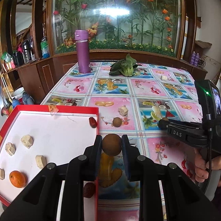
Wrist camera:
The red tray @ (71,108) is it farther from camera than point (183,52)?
No.
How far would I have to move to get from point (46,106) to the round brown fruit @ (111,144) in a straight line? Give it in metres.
~0.222m.
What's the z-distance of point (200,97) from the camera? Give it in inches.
~4.4in.
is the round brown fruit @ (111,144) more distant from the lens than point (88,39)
No.
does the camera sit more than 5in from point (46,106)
Yes.
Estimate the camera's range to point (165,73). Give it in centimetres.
~52.0cm.
